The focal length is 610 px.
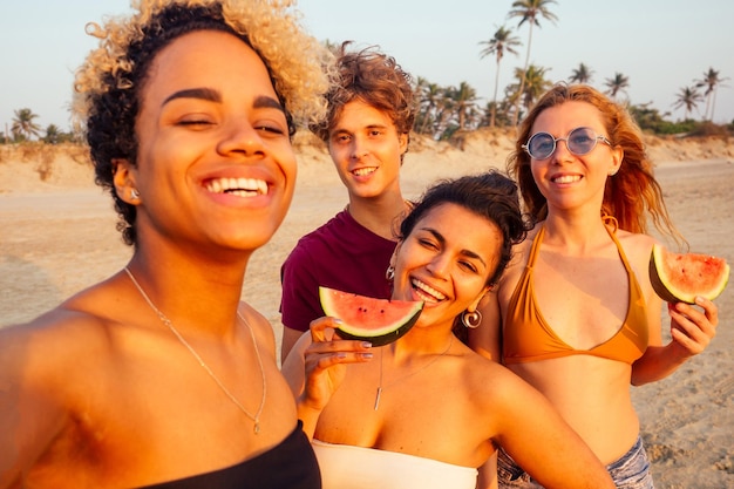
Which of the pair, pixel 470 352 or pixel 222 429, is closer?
pixel 222 429

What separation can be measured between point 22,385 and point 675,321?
3.10m

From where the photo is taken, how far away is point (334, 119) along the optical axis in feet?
13.6

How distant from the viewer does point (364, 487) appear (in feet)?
8.61

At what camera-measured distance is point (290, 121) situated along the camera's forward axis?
2641mm

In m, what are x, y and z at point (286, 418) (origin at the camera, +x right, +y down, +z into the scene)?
(-0.30, 0.65, 2.29)

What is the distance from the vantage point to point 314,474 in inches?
86.7

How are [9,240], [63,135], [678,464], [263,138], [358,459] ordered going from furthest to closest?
[63,135], [9,240], [678,464], [358,459], [263,138]

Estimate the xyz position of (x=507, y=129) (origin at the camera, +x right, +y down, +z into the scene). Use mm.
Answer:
(11978, -9823, 52562)

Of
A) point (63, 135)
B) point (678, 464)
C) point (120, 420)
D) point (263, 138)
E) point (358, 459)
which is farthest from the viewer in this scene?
point (63, 135)

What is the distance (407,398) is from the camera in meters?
2.90

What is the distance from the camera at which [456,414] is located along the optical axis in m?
2.77

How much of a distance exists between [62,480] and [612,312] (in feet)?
9.70

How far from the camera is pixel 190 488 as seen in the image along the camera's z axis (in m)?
1.76

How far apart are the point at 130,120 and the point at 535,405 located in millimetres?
2004

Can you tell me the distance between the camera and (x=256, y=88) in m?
2.07

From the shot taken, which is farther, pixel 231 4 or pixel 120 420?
pixel 231 4

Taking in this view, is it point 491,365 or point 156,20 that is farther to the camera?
point 491,365

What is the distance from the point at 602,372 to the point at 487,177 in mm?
1278

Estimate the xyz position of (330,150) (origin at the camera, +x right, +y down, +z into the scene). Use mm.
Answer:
(-267, -679, 4449)

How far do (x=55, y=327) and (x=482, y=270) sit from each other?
2004 millimetres

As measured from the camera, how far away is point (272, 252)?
16.0 metres

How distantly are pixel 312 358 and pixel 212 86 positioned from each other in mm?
1192
